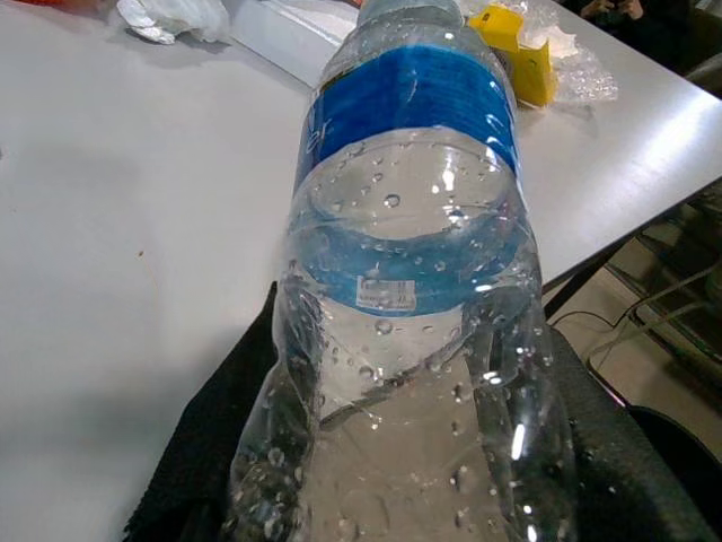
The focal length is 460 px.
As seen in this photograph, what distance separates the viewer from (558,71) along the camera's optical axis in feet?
1.387

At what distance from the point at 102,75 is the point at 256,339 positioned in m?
0.229

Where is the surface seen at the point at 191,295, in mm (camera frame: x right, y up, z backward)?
(-61, -11, -165)

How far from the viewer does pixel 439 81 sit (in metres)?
0.080

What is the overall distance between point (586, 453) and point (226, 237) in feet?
0.514

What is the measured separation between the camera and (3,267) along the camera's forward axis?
0.149m

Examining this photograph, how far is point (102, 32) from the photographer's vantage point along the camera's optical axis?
0.266m

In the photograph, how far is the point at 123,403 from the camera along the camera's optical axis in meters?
0.132

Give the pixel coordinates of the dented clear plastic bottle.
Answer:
(406, 283)

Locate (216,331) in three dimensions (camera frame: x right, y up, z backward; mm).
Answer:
(-50, -23, -158)

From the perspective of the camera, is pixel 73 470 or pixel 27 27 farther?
pixel 27 27

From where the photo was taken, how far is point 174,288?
0.539ft

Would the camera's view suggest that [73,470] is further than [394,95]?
Yes

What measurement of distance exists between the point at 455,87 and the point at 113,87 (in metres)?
0.218

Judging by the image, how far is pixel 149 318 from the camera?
6.03 inches

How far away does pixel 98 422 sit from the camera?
0.414 feet

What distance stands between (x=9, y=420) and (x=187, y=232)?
87 millimetres

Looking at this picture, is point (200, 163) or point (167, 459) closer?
point (167, 459)
